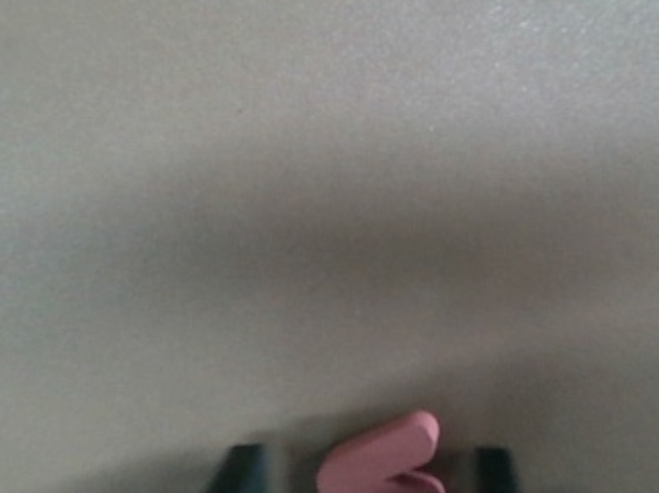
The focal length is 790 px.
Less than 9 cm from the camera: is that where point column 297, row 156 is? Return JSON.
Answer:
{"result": false}
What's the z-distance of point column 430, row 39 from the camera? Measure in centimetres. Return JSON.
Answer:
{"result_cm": 15.0}
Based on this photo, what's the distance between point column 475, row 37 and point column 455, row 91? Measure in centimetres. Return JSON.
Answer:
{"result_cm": 1.1}
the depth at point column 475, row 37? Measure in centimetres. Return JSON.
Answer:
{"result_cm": 14.8}
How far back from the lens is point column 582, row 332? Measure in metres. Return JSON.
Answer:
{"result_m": 0.153}
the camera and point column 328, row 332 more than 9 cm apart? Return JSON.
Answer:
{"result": true}
